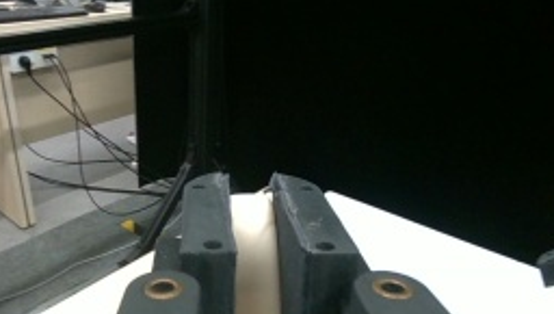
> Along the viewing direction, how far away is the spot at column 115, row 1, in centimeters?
179.3 centimeters from the camera.
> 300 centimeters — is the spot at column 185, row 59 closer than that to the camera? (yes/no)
yes
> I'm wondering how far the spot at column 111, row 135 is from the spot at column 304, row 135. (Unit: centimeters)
Around 102.3 centimeters.
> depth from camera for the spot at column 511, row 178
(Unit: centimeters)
Maybe 110.5 centimeters.
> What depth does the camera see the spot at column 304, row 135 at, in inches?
The depth is 54.5 inches.
